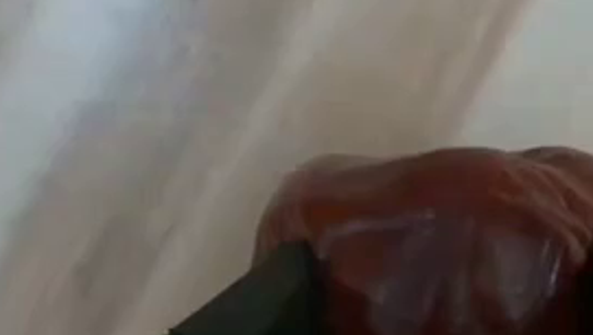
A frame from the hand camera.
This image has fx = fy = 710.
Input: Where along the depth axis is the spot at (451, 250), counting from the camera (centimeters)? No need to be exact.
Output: 9 centimeters.
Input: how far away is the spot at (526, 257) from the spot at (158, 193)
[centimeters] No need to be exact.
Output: Roughly 9 centimeters in a straight line.
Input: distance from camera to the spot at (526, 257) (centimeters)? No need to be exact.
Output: Close to 9 centimeters.
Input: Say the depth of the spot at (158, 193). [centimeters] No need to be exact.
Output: About 16 centimeters from the camera.
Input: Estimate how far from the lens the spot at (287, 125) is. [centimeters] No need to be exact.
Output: Approximately 16 centimeters.
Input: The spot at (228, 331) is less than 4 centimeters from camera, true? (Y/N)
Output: N
